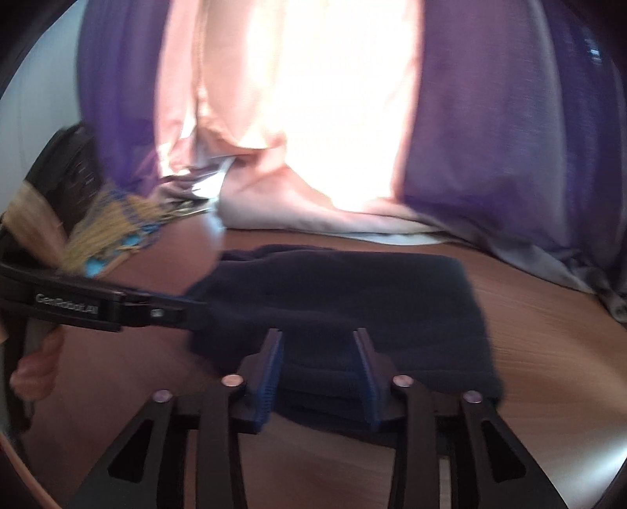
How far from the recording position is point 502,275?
298 millimetres

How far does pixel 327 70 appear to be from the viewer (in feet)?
0.812

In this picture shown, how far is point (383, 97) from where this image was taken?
0.270m

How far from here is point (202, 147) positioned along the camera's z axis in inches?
14.01

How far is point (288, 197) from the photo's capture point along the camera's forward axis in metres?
0.374

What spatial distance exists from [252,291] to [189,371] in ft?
0.349

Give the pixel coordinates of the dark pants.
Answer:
[352, 297]

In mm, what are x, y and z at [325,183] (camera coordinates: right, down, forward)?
(13, -139, 379)

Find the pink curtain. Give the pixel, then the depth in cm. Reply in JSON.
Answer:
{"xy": [313, 117], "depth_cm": 30.0}

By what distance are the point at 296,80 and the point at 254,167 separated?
0.655 ft

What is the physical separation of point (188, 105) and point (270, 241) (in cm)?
32.2

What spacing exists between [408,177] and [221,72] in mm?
306

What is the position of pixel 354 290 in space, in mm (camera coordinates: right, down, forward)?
(30, 19, 195)

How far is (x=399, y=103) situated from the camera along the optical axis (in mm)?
271

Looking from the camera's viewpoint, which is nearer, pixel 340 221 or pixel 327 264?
pixel 327 264

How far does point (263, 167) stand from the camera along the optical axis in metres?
0.431

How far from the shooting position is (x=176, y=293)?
274mm

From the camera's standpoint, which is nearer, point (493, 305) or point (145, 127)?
point (493, 305)

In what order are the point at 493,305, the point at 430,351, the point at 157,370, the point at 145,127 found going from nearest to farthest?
the point at 430,351 → the point at 157,370 → the point at 493,305 → the point at 145,127

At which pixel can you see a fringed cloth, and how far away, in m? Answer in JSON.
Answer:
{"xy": [113, 235], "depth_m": 0.331}
